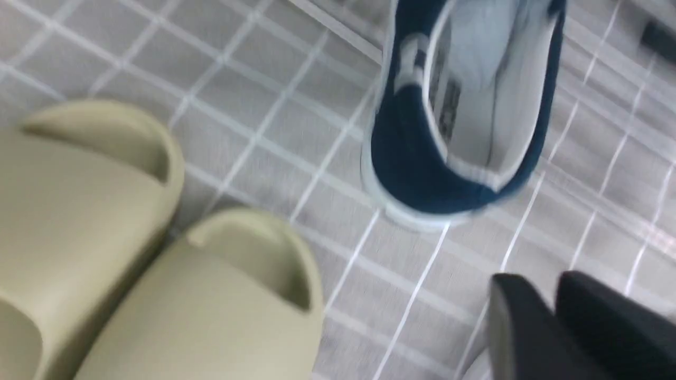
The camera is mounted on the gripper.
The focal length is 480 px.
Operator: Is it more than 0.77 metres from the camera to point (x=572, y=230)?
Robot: No.
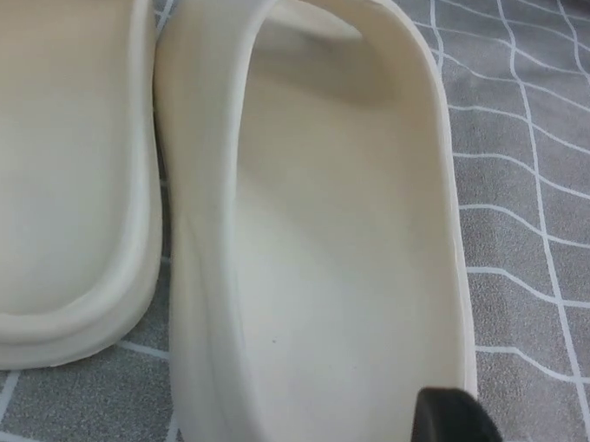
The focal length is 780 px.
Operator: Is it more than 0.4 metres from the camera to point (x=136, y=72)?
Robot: No.
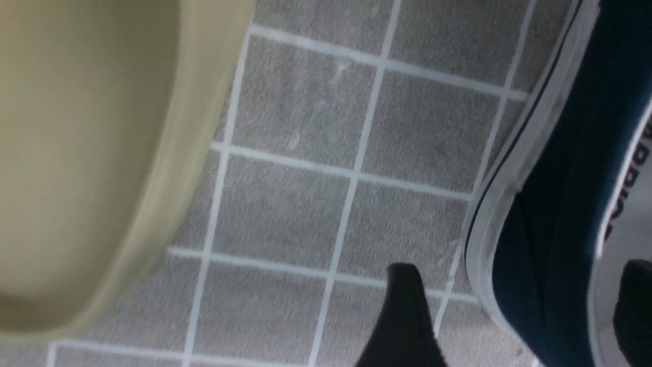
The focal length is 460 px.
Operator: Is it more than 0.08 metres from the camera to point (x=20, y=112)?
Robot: Yes.
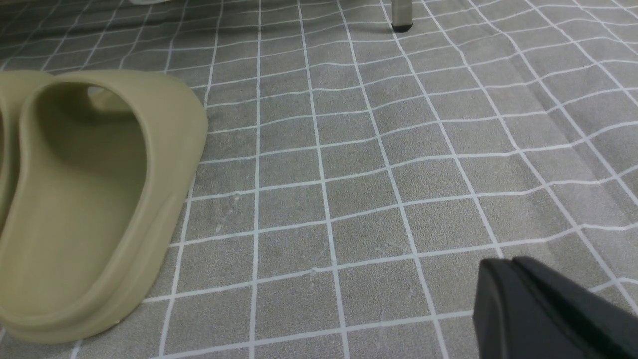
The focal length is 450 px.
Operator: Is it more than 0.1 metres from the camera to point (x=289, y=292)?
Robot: Yes.
